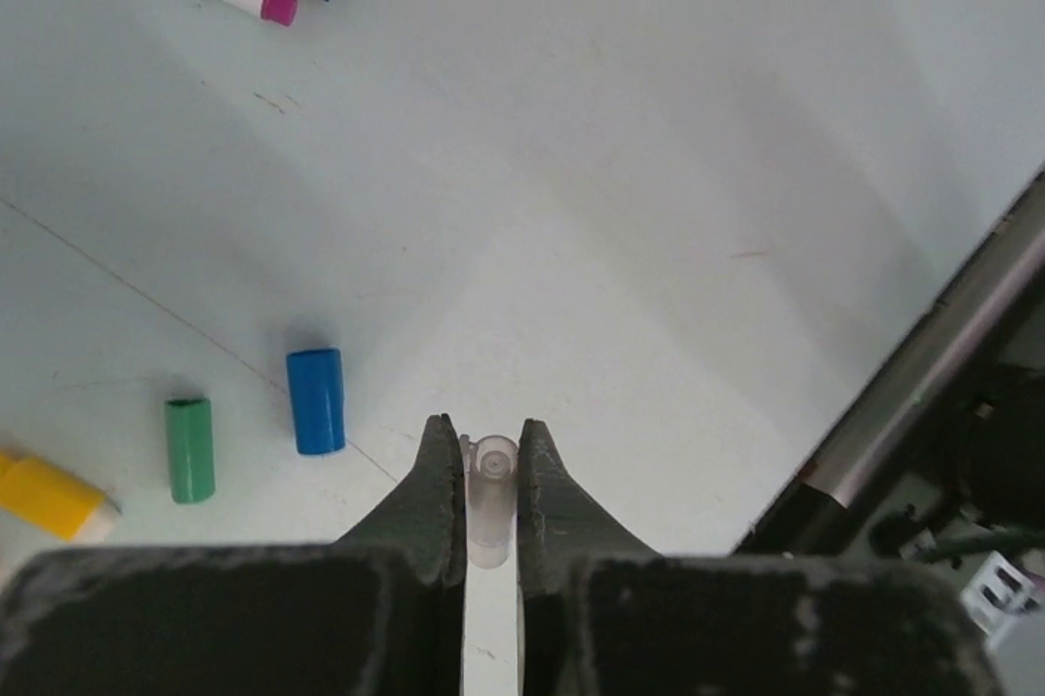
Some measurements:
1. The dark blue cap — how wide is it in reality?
15 millimeters
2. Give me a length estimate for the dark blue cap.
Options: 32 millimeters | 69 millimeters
32 millimeters
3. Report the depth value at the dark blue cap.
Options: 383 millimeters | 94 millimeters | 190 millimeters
190 millimeters
